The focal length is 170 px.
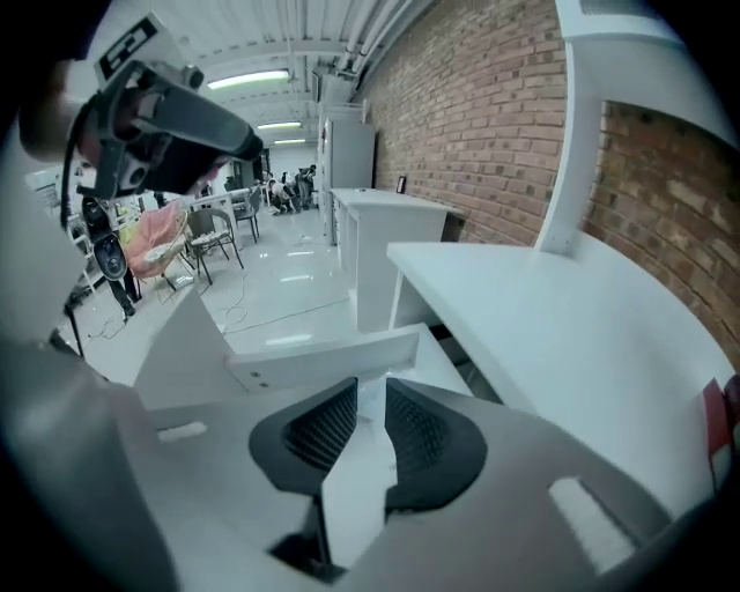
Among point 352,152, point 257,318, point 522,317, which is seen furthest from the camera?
point 352,152

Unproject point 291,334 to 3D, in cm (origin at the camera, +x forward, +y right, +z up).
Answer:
(98.6, -49.3, -25.9)

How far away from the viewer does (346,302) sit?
129.4 centimetres

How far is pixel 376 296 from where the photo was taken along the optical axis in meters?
0.969

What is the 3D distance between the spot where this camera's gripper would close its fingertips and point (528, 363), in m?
0.102

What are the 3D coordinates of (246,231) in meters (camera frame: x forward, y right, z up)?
(2.632, -2.263, 1.082)

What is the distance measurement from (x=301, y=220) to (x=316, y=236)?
4.062 ft

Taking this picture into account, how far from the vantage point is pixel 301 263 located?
1.761 meters

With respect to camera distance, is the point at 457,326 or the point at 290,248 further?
the point at 290,248

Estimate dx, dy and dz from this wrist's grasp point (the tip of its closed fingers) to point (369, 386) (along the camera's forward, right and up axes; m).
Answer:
(0.143, 0.001, -0.093)

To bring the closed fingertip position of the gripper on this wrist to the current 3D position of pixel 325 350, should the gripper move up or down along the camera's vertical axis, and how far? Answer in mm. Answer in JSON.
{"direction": "down", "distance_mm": 24}

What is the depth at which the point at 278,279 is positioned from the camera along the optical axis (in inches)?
57.76

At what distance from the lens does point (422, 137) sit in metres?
0.986

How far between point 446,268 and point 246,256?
7.736ft

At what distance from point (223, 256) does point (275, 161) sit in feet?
10.547

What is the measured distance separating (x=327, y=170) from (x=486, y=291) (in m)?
2.215

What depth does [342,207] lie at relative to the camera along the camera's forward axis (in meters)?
1.283

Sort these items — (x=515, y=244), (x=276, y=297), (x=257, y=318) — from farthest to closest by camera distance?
(x=276, y=297) → (x=257, y=318) → (x=515, y=244)

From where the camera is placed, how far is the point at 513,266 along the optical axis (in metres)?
0.193

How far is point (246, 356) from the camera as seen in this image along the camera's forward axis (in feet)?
0.644

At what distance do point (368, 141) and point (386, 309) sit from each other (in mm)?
1942

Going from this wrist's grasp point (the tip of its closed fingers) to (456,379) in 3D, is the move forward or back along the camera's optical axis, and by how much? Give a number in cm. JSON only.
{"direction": "forward", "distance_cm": 8.0}

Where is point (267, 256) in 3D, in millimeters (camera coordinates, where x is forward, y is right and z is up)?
(1864, -1253, 429)

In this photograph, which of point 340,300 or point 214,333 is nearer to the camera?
point 214,333

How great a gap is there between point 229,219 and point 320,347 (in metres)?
2.090

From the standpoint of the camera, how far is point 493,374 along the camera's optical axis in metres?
0.085
